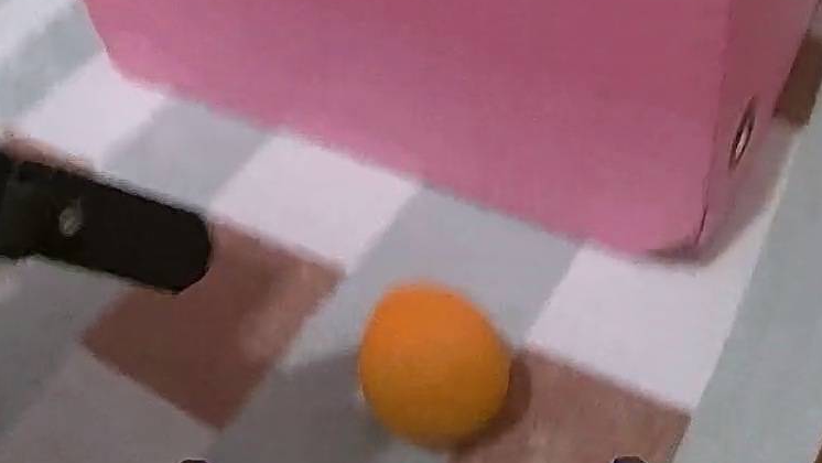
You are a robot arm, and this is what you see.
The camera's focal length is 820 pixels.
If the robot picked up the orange egg-shaped sponge at column 433, row 364, would it need to carry it left or right to reach the pink box at column 562, row 81?
right
Compared to the orange egg-shaped sponge at column 433, row 364, is the pink box at column 562, row 81 down or up on screen?
up
Compared with 9.8 cm, is the orange egg-shaped sponge at column 433, row 364 narrower? Answer yes or no.
Yes
